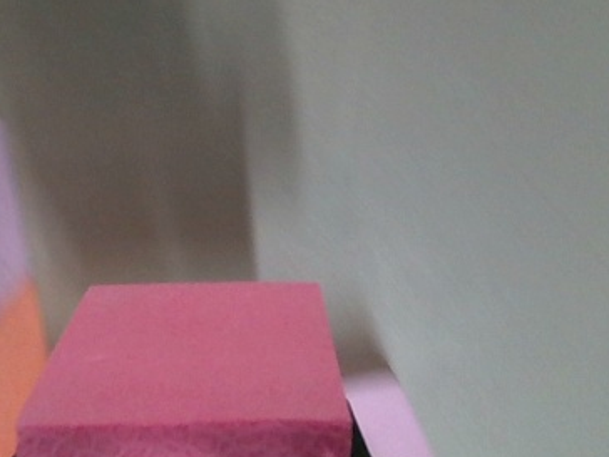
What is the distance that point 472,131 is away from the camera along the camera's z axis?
24.0cm

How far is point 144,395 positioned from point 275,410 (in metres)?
0.024

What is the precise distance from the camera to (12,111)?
0.723 feet

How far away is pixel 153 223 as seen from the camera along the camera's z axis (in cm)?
23.6

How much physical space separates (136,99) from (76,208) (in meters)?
0.046

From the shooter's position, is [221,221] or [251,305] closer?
[251,305]

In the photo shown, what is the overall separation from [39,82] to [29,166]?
31 millimetres

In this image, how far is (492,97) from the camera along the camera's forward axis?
237 millimetres

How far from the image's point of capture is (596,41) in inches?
9.28

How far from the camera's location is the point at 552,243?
254 millimetres

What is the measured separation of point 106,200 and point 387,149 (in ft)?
0.342

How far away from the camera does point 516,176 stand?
0.807 feet

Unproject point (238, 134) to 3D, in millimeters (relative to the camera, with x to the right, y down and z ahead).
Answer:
(-24, -34, 231)

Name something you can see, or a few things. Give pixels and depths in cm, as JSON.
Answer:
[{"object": "red block", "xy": [181, 419], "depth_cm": 11.0}]

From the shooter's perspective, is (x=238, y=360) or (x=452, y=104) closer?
(x=238, y=360)

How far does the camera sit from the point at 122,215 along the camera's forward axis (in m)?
0.234

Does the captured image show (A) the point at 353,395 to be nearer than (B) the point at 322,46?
No

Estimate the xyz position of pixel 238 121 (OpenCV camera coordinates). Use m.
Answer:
(-0.024, -0.039, 0.230)
